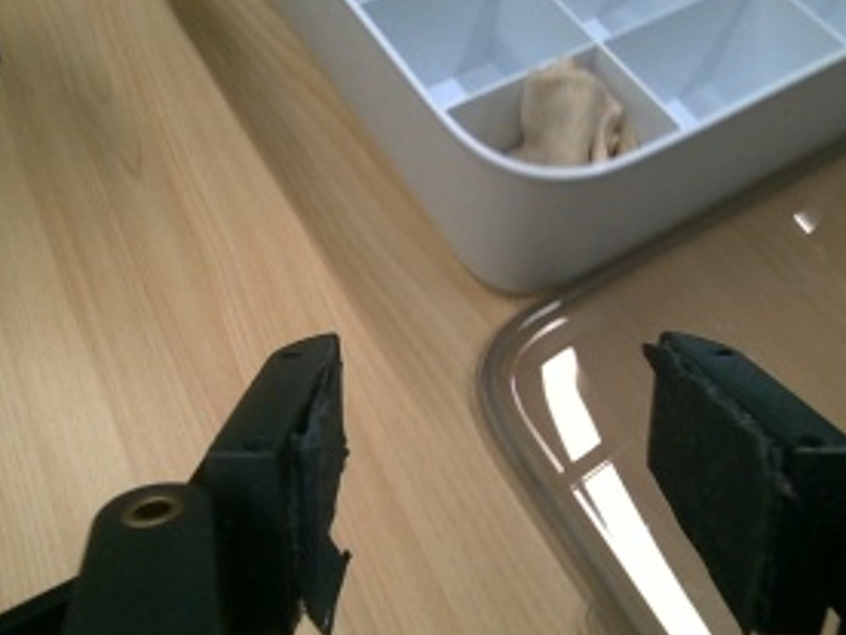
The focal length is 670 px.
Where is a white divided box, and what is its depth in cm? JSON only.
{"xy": [749, 59], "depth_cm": 27.9}
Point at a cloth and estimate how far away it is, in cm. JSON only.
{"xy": [577, 133], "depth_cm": 22.4}
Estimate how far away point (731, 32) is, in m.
0.28
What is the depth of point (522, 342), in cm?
24.7
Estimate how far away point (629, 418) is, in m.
0.24
